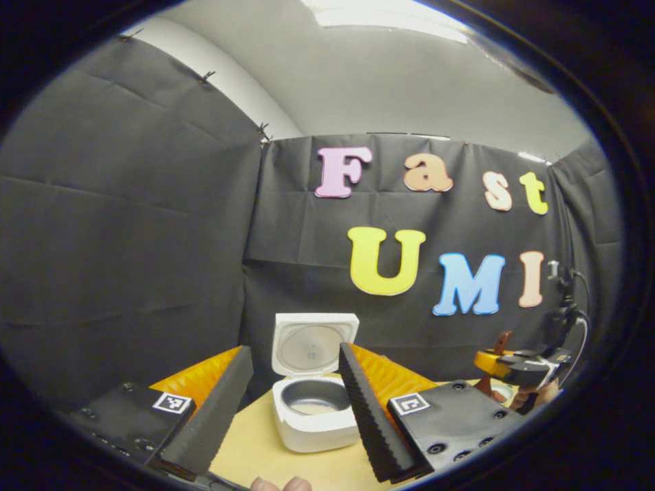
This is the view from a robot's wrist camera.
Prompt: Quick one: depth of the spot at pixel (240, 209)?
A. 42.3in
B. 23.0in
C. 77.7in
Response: A.

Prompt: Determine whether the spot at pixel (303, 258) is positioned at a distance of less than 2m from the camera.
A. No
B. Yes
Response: B.

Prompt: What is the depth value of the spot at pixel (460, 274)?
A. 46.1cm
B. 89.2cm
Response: B.

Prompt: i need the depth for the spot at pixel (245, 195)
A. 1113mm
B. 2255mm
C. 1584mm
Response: A.

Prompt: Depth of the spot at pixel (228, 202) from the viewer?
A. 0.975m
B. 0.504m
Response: A.

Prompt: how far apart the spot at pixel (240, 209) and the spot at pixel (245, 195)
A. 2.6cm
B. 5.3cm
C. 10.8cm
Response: C.

